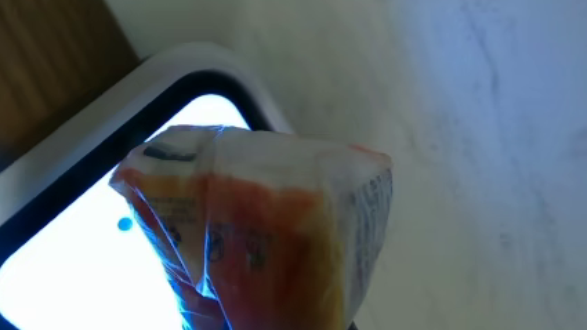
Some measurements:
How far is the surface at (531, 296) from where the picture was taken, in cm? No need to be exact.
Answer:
The camera is separated from the surface at (531, 296) by 19 centimeters.
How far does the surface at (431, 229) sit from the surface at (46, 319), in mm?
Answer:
From the surface at (46, 319) to the surface at (431, 229) it is 149 millimeters.
